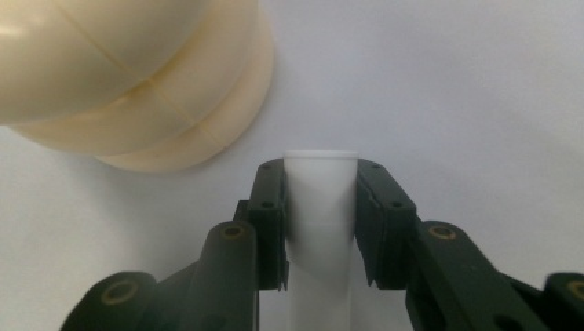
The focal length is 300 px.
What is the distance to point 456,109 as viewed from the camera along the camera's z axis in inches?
5.30

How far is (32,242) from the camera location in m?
0.147

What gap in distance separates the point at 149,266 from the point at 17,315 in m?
0.068

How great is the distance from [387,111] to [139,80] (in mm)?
105

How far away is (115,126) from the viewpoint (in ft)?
0.288

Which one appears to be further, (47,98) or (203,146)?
(203,146)

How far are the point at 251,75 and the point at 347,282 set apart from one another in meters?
0.083

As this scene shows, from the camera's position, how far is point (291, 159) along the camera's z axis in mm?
92

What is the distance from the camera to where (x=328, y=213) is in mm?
87

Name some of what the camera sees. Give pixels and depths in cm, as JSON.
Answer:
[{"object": "white tube", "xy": [321, 175], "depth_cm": 8.8}, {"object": "cup", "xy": [131, 76], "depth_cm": 6.9}]

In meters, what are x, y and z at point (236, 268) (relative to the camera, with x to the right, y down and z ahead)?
(-0.010, 0.019, 0.056)

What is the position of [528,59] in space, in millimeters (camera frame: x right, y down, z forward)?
(108, -48, 135)

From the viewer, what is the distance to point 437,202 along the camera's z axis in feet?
0.420

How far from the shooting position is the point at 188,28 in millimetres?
72

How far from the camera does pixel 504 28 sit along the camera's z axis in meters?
0.139

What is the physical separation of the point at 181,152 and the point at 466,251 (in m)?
0.102

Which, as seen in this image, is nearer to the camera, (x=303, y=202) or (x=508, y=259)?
(x=303, y=202)

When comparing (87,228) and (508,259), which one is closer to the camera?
(508,259)
